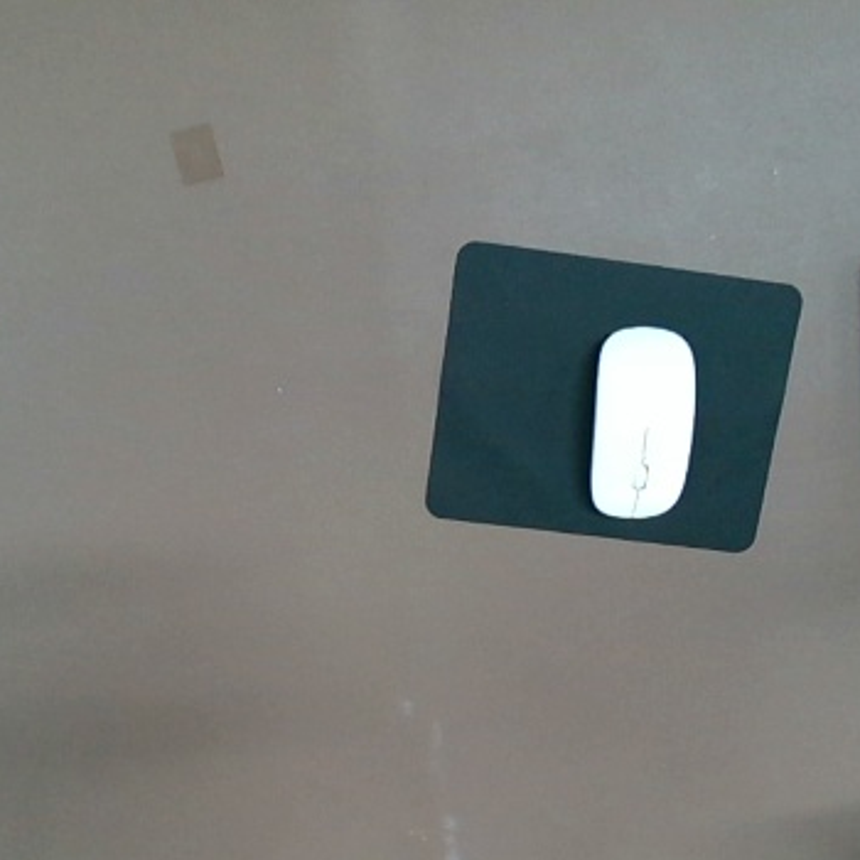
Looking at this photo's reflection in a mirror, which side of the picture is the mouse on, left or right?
Left
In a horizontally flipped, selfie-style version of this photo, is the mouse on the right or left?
Left
